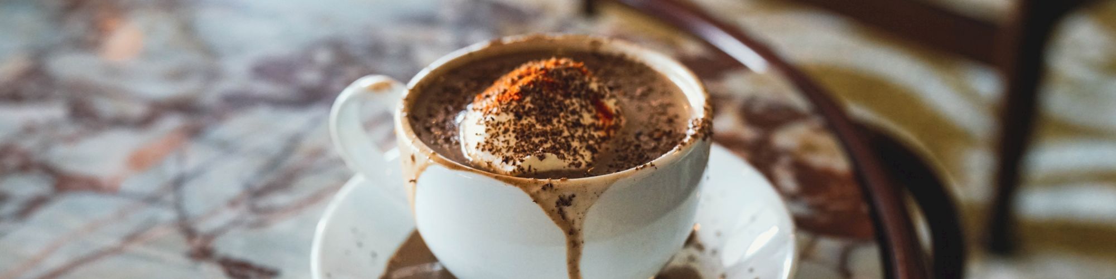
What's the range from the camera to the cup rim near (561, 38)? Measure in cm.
39.5
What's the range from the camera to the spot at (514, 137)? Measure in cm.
33.6
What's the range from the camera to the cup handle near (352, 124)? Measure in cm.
37.0
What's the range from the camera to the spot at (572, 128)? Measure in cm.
34.2
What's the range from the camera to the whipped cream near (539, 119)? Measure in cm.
34.4
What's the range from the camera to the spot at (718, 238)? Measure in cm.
37.7
